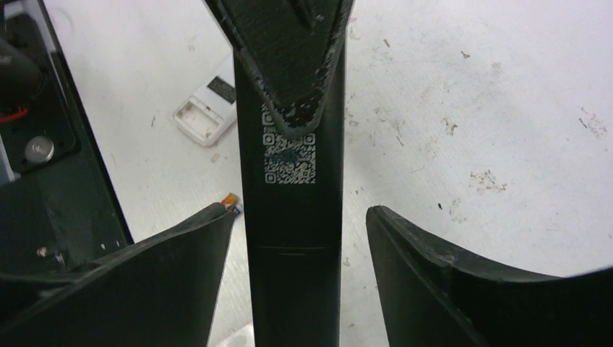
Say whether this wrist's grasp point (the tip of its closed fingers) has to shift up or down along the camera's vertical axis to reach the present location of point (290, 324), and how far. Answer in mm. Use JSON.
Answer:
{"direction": "down", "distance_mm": 47}

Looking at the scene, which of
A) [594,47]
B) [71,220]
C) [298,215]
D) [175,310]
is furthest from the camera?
[594,47]

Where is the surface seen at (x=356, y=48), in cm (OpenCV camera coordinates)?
(6.2, -14.7, 36.9)

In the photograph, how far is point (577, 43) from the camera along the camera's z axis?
0.368 m

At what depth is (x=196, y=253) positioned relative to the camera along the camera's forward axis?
0.109 meters

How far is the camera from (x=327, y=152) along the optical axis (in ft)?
0.372

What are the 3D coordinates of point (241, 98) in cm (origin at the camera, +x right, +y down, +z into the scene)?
(-2.2, -2.6, 11.2)

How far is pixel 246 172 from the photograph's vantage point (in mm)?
118

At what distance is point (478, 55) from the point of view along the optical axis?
365 millimetres

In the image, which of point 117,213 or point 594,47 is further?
point 594,47

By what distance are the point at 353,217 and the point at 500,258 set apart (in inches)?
5.86

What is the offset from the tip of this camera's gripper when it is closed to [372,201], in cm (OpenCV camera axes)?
(7.3, 1.1, 17.2)

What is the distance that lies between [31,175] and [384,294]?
38.5 cm

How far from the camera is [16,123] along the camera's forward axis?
1.117ft

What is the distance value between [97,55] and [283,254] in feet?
1.263

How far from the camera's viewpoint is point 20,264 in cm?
30.6

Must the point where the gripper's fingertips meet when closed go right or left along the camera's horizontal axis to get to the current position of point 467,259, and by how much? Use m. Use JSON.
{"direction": "right", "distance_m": 0.046}

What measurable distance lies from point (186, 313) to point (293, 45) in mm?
91

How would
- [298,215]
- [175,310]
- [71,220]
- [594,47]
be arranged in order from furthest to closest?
[594,47]
[71,220]
[298,215]
[175,310]

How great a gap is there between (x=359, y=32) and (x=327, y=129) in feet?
1.017

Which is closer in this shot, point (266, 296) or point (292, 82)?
point (292, 82)

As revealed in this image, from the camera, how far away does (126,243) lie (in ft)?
1.025

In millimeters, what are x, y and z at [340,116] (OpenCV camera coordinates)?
(13, -20, 114)

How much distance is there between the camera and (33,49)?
36.6 centimetres

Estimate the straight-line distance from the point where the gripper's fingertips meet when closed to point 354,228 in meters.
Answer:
0.177

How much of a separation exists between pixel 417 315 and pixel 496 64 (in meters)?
0.370

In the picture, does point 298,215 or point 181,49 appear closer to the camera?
point 298,215
